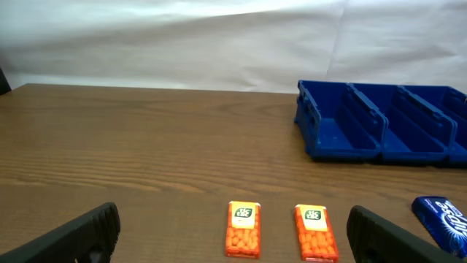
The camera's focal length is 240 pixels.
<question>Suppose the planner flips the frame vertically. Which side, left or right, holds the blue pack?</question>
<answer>right</answer>
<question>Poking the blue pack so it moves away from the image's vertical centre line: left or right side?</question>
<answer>left</answer>
